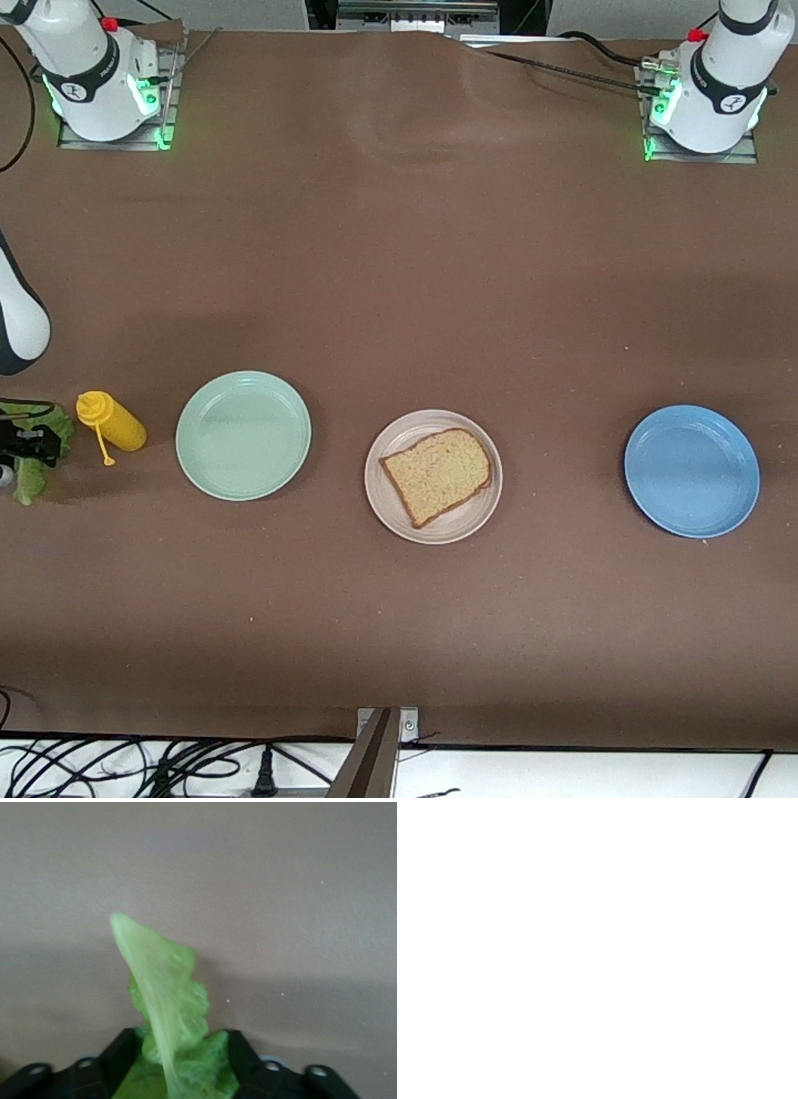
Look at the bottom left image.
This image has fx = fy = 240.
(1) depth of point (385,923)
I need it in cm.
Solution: 14.2
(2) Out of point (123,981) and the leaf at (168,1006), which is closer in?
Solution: leaf at (168,1006)
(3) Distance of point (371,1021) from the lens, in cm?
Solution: 14.3
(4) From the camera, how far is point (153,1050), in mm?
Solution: 125
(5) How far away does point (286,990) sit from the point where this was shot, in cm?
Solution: 14.4
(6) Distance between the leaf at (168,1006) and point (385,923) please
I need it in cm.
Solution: 13.6
